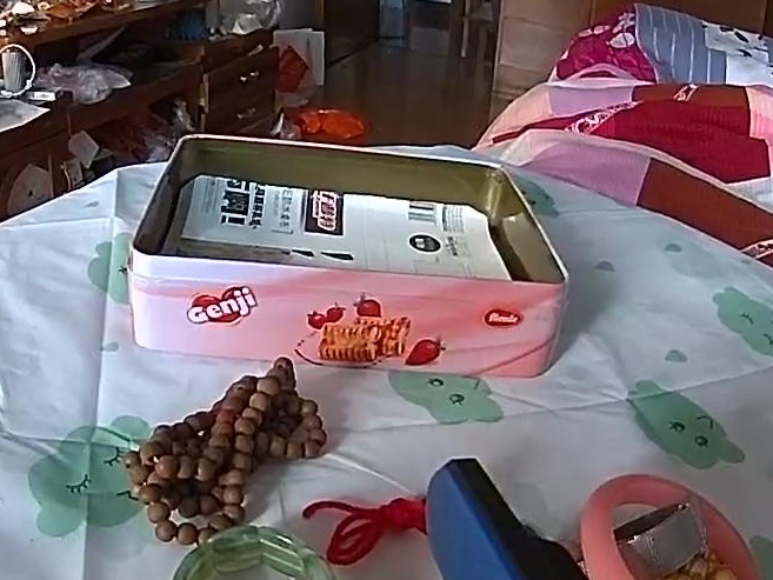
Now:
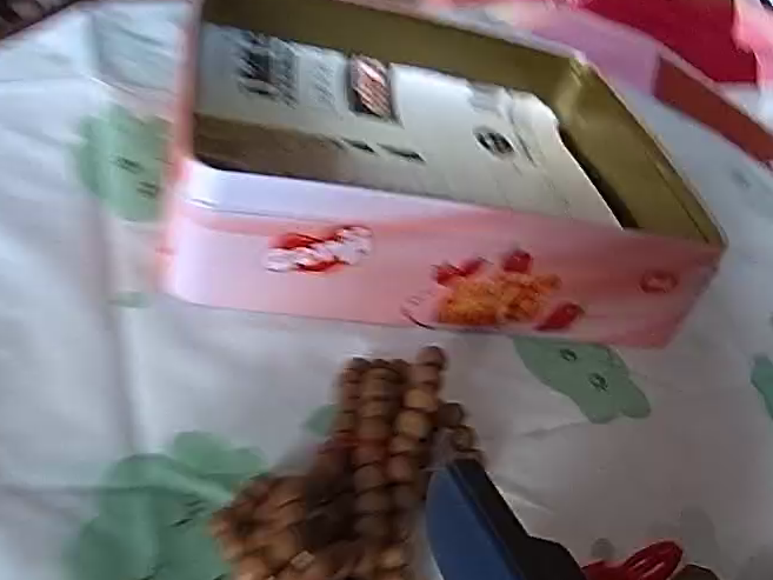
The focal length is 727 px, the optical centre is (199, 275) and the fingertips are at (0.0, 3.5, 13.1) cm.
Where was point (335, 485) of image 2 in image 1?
[194, 432]
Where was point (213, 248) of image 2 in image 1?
[153, 308]
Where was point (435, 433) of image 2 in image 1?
[284, 414]
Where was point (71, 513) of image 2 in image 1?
[41, 450]
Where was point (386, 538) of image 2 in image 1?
[225, 466]
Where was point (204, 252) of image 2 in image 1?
[148, 312]
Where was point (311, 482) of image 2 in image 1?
[178, 429]
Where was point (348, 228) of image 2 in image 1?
[239, 289]
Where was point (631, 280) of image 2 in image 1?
[476, 317]
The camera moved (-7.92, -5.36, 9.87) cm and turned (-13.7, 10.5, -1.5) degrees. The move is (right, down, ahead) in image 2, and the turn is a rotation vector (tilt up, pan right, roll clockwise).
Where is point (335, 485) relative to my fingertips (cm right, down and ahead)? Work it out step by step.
Match in image 1: (194, 432)
Lens distortion: small
With the camera's turn undone = (194, 432) rotated by (13.7, -10.5, 1.5) degrees = (58, 255)
Parallax in x = 58 - 335 = -277 px
Pixels from centre = 58 - 199 = -141 px
Depth = (focal length · move right - pixels from centre · move ahead) / parallax = (727 · (-7.92) - (-141) · 9.87) / (-277) = (-5757.84 - (-1391.67)) / (-277) = -4366.17 / (-277) = 15.8 cm
Right of the camera ≈ 3.1 cm
Down from the camera ≈ 4.8 cm
From the fingertips = (right, down, depth) - fingertips = (3.1, 4.8, 15.8) - (0.0, 3.5, 13.1) = (3.1, 1.3, 2.7) cm
If I closed now, would that point be between the fingertips? no
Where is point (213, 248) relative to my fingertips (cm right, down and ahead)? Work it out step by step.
Match in image 1: (153, 308)
Lens distortion: small
With the camera's turn undone = (153, 308) rotated by (13.7, -10.5, 1.5) degrees = (15, 127)
Parallax in x = 15 - 213 = -198 px
Pixels from centre = 15 - 199 = -184 px
Depth = (focal length · move right - pixels from centre · move ahead) / parallax = (727 · (-7.92) - (-184) · 9.87) / (-198) = (-5757.84 - (-1816.08)) / (-198) = -3941.76 / (-198) = 19.9 cm
Right of the camera = (x - centre x) · depth / focal length = (213 - 199) · 19.9 / 727 = 0.4 cm
Down from the camera = (y - centre y) · depth / focal length = (248 - 275) · 19.9 / 727 = -0.7 cm
From the fingertips = (right, down, depth) - fingertips = (0.4, -0.7, 19.9) - (0.0, 3.5, 13.1) = (0.4, -4.2, 6.8) cm
If I closed now, would that point be between the fingertips? no
